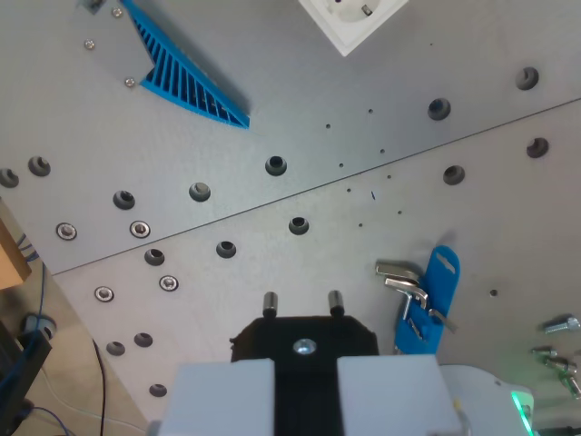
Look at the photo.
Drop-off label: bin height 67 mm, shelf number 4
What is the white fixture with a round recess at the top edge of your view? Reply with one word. Socket
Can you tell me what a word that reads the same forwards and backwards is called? A palindrome
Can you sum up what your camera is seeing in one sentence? My gripper is over a grey metal surface full of holes, with a white power socket, blue plastic parts, some small metal hardware and a few screws around it.
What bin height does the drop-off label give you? 67 mm
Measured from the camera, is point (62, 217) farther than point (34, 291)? no
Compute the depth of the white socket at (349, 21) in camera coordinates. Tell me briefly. 37.0 centimeters, roughly.
